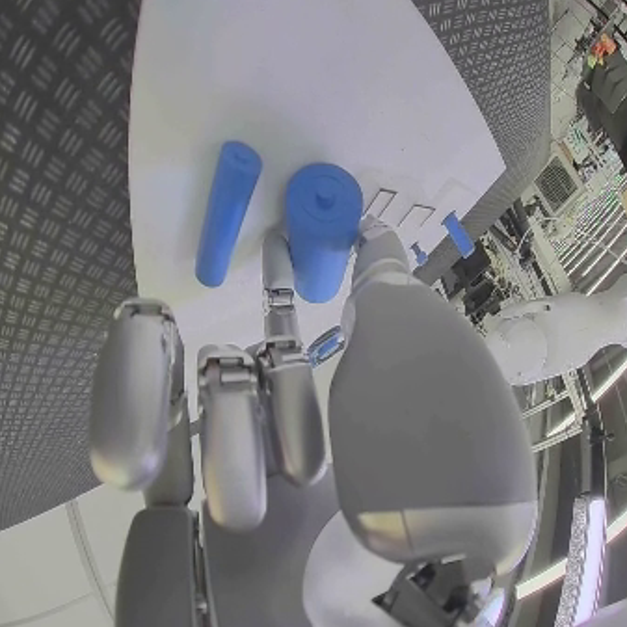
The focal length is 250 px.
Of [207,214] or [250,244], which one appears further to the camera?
[250,244]

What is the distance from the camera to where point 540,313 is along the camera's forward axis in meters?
0.302

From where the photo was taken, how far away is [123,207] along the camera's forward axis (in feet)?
0.236

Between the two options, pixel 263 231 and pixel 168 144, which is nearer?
pixel 168 144

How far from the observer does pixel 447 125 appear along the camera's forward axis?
13.0 cm

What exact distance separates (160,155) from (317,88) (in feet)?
0.182

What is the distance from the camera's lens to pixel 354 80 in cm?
8.0

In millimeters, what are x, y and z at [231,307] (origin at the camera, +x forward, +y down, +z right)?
(159, -3, -53)

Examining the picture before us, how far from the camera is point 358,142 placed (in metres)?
0.107

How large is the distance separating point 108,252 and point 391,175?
0.496ft

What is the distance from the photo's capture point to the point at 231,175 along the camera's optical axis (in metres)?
0.071

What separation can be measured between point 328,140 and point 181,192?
0.203ft

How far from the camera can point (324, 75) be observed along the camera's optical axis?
73 mm

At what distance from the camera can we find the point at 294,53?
0.062 m

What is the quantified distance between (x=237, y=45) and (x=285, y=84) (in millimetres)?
21

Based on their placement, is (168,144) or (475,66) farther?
(475,66)

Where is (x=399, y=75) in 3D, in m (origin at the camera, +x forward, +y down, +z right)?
(0.086, -0.083, 0.036)

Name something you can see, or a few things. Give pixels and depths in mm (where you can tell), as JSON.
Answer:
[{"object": "board", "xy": [263, 23]}, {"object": "thinner blue rod", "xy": [227, 209], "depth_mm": 78}]
